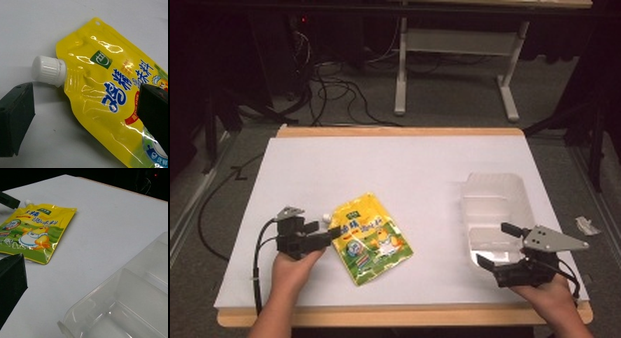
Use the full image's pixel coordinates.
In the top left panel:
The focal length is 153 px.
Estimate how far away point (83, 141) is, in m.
0.122
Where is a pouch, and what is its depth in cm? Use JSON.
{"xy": [105, 87], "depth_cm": 13.2}
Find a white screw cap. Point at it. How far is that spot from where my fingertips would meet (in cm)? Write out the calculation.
Where the fingertips would meet: pixel (84, 94), depth ~ 11.4 cm
White screw cap: pixel (45, 70), depth ~ 12.1 cm
Ahead = object depth - fingertip depth = 12.1 - 11.4 = 0.7 cm
Right of the fingertips ~ -3.0 cm
Down from the fingertips ~ -1.8 cm
Total distance = sqrt(ahead**2 + right**2 + down**2) = sqrt(0.7**2 + (-3.0)**2 + (-1.8)**2) = 3.6 cm
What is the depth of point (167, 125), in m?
0.073
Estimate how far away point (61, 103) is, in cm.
13.2
